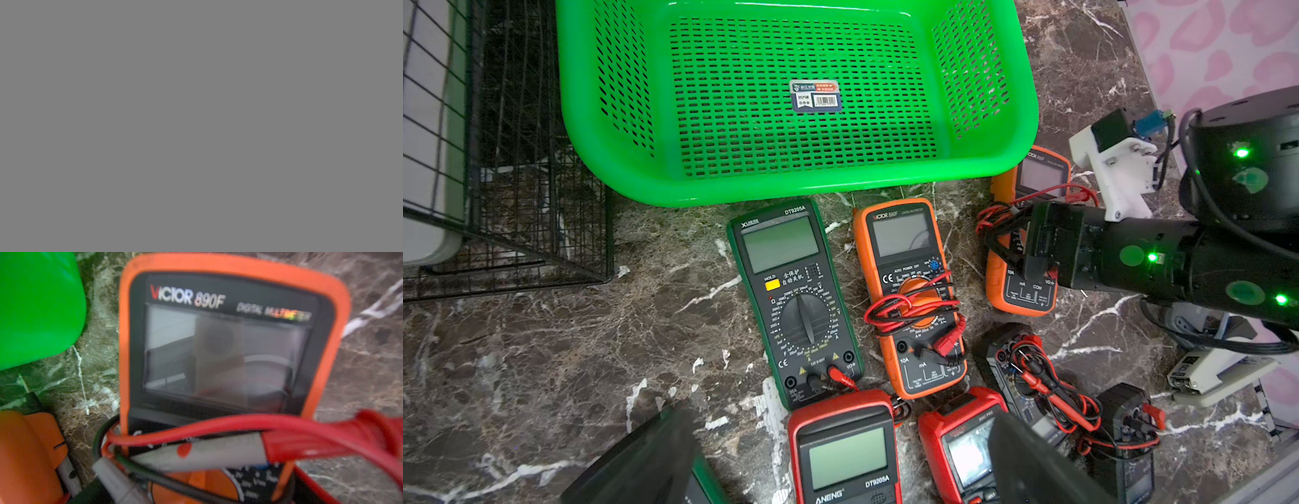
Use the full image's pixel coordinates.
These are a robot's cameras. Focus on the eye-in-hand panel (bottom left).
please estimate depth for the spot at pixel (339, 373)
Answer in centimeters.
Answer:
8.8 centimeters
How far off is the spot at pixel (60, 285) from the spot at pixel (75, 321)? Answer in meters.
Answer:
0.020 meters
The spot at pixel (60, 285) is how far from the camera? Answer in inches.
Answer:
3.0 inches
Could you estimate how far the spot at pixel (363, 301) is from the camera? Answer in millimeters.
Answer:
80 millimeters
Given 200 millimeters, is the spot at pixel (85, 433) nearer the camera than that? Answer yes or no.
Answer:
yes
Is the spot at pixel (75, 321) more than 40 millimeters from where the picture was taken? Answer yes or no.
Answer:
yes
